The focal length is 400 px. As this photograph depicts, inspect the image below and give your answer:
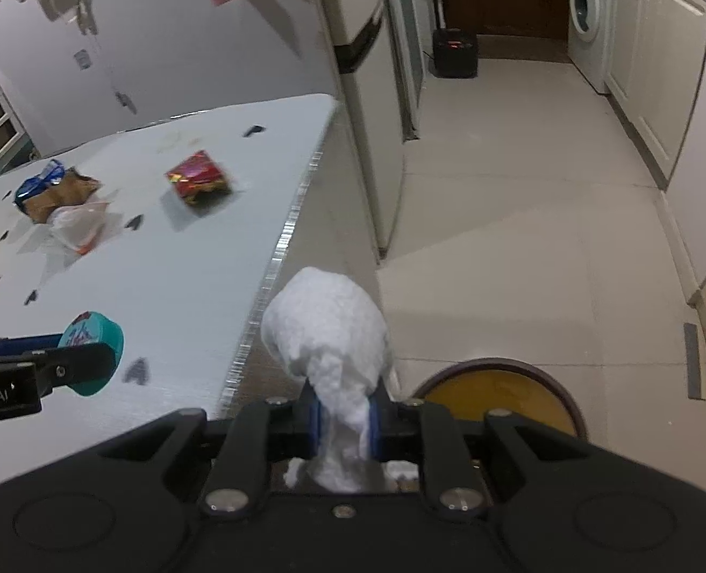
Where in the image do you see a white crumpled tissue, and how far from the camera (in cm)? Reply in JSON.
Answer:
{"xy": [328, 333], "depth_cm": 12.5}

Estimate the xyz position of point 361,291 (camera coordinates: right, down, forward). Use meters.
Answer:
(0.003, 0.002, 0.149)

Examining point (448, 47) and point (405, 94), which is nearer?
point (405, 94)

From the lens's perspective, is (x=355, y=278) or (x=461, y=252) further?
(x=461, y=252)

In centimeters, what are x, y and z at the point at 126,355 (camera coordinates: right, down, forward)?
(-20.1, 6.1, 31.0)

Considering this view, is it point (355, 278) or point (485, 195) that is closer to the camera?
point (355, 278)

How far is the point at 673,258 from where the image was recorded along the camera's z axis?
1.083 meters

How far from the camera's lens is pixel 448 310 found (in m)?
1.166

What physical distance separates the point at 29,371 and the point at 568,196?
1596 mm

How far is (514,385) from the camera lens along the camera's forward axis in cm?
51.6

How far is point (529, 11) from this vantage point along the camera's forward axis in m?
2.119

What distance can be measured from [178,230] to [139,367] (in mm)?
163

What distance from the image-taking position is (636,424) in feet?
2.718

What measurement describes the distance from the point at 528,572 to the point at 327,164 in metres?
0.457

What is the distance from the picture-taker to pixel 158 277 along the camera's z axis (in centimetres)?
36.1

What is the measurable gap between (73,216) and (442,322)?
979mm

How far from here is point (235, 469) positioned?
0.210 feet

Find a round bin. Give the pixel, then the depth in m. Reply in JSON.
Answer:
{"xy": [500, 392], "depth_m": 0.542}

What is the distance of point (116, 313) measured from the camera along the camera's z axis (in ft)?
1.129
